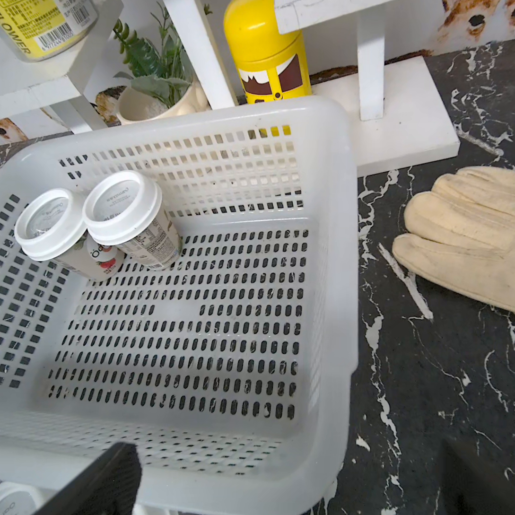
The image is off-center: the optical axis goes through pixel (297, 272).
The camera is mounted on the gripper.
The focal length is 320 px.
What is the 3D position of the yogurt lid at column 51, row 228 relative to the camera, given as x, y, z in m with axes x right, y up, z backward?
(-0.210, 0.040, -0.283)
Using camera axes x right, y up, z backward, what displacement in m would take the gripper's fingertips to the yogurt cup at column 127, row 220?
(-0.138, 0.095, -0.177)
